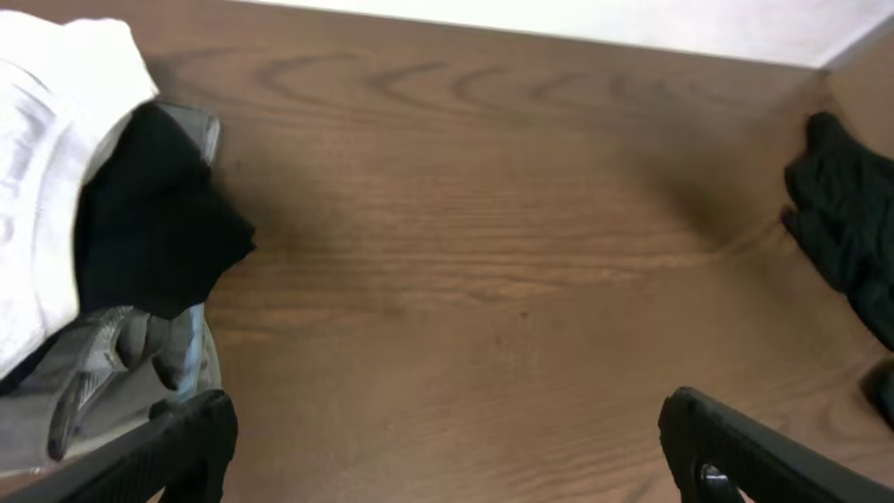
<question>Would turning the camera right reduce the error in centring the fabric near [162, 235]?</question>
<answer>no</answer>
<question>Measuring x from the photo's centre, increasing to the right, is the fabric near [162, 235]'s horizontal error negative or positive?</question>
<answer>negative</answer>
